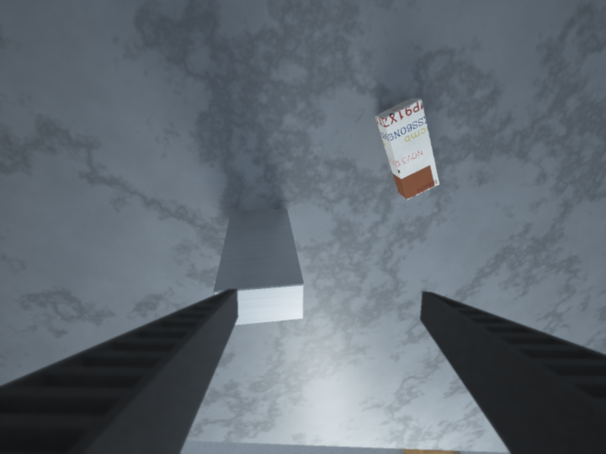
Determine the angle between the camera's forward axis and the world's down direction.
29 degrees

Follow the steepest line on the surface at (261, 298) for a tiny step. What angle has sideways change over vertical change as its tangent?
90 degrees

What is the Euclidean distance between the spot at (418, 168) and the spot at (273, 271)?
181 millimetres

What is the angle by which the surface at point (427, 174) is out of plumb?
90 degrees

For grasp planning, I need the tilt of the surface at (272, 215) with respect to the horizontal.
90 degrees

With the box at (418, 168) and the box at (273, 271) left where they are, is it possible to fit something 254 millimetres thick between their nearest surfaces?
no

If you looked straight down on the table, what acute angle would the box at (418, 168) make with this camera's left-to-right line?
65 degrees

